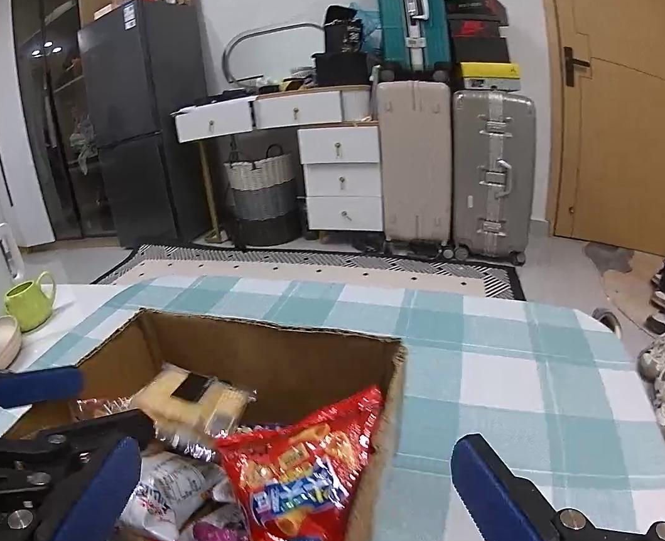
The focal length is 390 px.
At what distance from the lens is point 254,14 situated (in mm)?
2332

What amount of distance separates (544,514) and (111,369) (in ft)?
1.00

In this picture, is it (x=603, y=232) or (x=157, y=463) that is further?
(x=603, y=232)

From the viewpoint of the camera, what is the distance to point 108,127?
2.39m

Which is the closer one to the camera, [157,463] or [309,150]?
[157,463]

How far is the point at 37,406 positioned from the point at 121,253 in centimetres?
293.5

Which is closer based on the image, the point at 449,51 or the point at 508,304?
the point at 508,304

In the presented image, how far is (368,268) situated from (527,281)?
32.84 inches

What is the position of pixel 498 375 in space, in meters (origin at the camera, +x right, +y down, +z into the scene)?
(0.177, 0.103, 0.368)

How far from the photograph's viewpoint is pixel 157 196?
2528mm

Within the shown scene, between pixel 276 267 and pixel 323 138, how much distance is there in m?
0.78

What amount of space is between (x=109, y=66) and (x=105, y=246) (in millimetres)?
1570

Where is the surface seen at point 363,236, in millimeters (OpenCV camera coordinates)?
(188, -204, 2306)

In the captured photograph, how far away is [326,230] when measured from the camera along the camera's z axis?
2.33m

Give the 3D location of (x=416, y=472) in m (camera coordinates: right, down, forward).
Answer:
(0.069, 0.155, 0.267)

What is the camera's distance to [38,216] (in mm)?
2963

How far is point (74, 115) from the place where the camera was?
2564 millimetres

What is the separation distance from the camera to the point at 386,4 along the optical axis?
1.75 metres

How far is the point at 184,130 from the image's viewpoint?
2306mm

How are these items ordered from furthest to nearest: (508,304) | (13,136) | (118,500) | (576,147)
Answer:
(13,136) → (576,147) → (508,304) → (118,500)

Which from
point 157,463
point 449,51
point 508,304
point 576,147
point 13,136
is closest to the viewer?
point 157,463

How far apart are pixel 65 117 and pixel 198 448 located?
3.60 meters

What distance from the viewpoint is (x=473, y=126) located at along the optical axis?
179.3 cm
